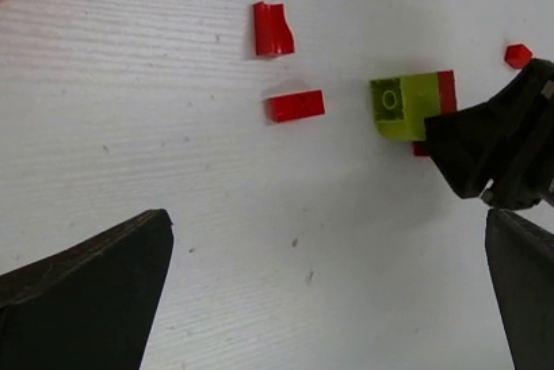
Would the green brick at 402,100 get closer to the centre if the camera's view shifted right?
yes

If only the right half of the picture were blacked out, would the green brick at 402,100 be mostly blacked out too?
yes

